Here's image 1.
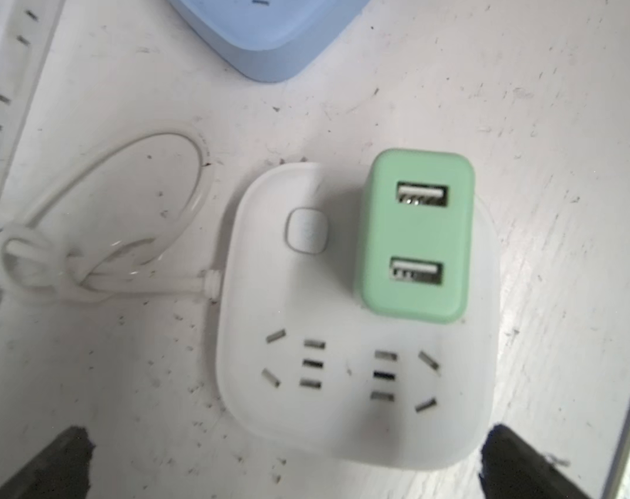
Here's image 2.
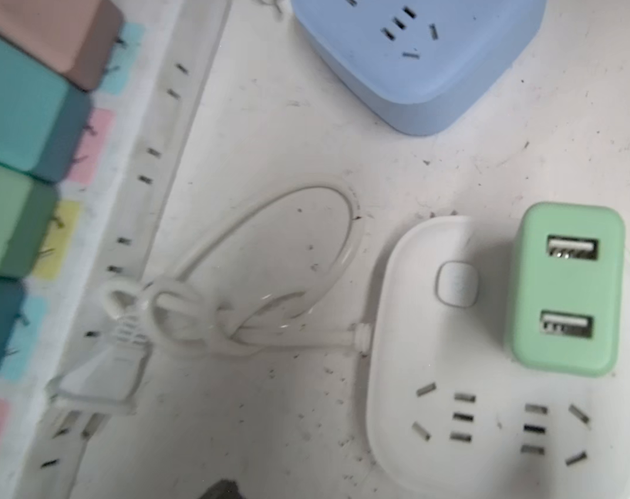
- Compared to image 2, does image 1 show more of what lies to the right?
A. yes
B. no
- A
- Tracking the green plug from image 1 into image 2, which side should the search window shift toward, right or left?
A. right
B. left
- A
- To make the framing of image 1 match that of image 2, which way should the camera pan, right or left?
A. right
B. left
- B
